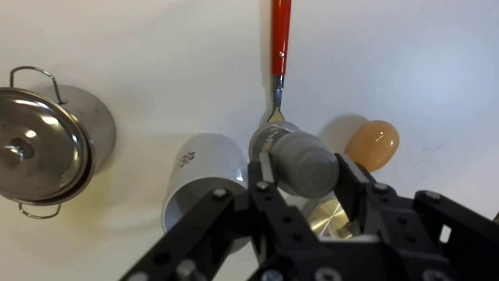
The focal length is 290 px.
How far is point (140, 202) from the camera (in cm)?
32.8
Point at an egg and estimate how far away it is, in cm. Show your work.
Location: (375, 141)
Edges: (356, 131), (391, 157)
Span in the image = √((391 − 356)² + (157 − 131)²) = 44 px
Actual span ≈ 4.4 cm
Distance from the camera = focal length × actual span ÷ span in the image = 290 × 4.4 ÷ 44 = 29.0 cm
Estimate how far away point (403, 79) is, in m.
0.312
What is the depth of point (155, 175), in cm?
31.9
